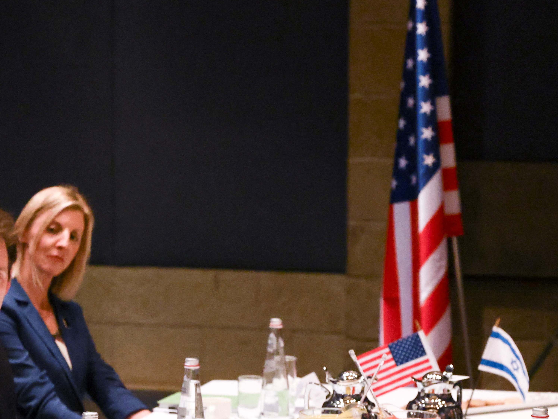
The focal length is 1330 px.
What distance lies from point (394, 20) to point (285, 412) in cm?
258

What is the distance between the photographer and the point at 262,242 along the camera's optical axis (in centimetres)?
603

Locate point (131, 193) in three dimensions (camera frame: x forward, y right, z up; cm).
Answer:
(611, -68, 7)

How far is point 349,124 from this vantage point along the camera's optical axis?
586cm

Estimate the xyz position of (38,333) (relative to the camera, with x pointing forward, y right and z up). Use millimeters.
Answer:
(3981, -720, -372)

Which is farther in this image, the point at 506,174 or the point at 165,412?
the point at 506,174

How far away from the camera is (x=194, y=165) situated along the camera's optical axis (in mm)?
6064

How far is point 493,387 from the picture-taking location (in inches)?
231

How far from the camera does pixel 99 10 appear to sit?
6.08 meters

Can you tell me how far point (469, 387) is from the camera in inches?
210

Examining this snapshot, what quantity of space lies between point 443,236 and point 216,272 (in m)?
1.24

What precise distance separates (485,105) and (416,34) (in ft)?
2.47

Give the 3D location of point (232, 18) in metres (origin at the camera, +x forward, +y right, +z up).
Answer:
(5.99, -0.21, 0.85)

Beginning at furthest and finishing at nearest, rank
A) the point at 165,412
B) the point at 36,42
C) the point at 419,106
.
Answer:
1. the point at 36,42
2. the point at 419,106
3. the point at 165,412

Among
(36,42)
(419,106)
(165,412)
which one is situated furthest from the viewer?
(36,42)

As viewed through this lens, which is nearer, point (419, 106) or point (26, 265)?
point (26, 265)

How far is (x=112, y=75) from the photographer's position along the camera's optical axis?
6.11 m

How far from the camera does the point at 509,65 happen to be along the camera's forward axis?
5771mm

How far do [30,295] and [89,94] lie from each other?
2.21 meters

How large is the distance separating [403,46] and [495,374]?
4.74 ft

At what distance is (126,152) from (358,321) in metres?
1.32

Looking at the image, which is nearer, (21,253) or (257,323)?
(21,253)

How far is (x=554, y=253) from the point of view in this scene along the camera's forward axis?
574 centimetres
